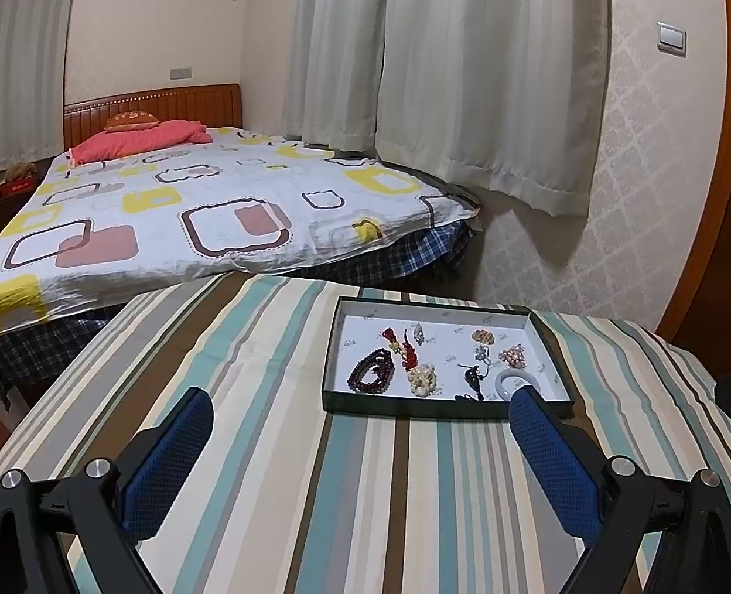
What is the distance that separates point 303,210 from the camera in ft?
3.024

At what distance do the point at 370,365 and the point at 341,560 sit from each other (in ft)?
0.881

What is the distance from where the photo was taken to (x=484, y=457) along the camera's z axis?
36.3 cm

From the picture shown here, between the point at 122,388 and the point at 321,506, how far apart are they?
0.299 meters

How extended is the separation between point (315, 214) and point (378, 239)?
17.8cm

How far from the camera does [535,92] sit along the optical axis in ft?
2.615

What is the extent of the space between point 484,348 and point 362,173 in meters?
0.876

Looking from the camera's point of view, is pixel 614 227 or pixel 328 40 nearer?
pixel 614 227

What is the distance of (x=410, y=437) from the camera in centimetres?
38.5

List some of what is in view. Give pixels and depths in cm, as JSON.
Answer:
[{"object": "striped tablecloth", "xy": [269, 498], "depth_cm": 30.0}, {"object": "bed", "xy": [187, 205], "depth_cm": 83.0}]

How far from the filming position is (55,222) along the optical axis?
67.2 cm

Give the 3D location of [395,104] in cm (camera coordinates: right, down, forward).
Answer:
(11.2, -71.9, 121.1)

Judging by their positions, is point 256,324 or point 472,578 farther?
point 256,324

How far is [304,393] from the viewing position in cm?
43.0

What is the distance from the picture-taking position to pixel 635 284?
814mm

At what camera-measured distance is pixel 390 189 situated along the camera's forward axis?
111.4 cm

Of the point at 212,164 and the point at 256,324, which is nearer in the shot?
the point at 256,324

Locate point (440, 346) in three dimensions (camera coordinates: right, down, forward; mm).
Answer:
(113, 74, 531)
